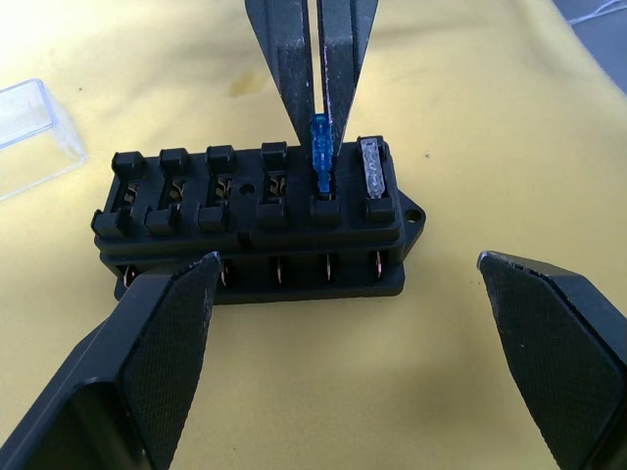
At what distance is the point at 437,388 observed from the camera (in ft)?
0.320

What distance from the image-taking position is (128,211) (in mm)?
109

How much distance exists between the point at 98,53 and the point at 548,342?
23.5 centimetres

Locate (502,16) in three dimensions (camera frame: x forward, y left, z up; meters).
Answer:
(0.188, -0.094, 0.110)

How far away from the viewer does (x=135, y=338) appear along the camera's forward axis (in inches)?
2.38

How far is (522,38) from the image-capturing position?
17.8 centimetres

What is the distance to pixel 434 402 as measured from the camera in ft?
0.314

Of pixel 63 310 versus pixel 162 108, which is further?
pixel 162 108

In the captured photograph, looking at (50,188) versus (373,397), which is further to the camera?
(50,188)

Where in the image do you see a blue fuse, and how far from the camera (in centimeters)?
(320, 147), 9.6 centimeters

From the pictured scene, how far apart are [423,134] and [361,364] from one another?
0.298 feet

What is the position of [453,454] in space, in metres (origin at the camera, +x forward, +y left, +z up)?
(0.088, -0.032, -0.051)

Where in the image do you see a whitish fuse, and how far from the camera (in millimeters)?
[372, 169], 102 millimeters

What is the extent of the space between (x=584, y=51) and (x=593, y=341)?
16.7 cm

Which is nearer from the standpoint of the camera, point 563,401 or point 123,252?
point 563,401

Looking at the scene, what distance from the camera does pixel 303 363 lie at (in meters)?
0.106

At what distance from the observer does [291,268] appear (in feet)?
0.367

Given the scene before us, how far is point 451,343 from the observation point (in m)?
0.103

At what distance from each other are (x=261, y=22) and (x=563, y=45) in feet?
0.509
